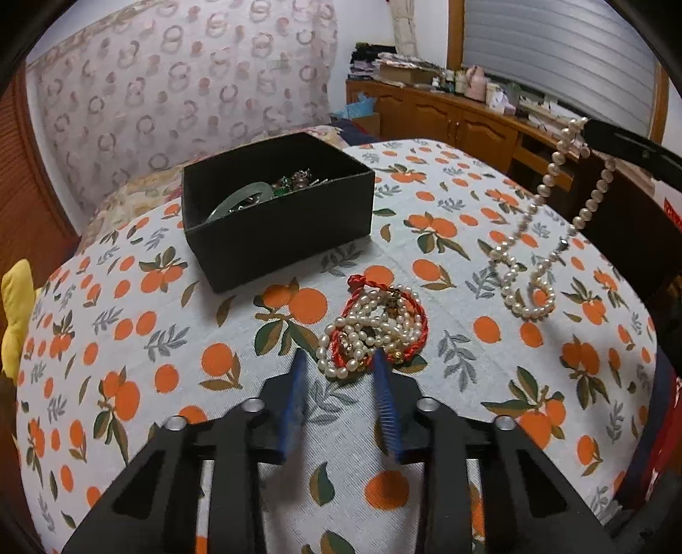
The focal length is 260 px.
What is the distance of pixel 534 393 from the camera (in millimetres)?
118

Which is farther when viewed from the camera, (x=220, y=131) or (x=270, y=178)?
(x=220, y=131)

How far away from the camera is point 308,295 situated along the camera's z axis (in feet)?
0.554

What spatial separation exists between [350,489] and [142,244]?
27.7 cm

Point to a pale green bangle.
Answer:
(239, 200)

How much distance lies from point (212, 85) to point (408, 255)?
2003 millimetres

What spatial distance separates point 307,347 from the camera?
0.476ft

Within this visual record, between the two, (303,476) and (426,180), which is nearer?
(303,476)

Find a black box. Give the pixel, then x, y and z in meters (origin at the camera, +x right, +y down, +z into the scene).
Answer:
[273, 238], at (-0.043, -0.033, 0.161)

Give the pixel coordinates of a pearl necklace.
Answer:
[543, 190]

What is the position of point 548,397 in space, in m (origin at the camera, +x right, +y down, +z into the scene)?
(0.130, 0.067, 0.115)

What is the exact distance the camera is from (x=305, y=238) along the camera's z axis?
0.573 ft

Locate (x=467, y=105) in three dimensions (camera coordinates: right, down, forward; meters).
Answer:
(0.670, -0.974, 1.008)

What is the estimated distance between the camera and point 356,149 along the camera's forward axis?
1.099ft

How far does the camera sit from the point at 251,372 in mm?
134

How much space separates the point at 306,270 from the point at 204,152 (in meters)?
2.002

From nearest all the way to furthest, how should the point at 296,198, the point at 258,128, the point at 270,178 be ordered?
the point at 296,198
the point at 270,178
the point at 258,128

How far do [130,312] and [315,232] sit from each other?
161 mm

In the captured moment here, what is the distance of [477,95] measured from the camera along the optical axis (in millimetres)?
1107

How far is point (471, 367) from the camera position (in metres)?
0.134
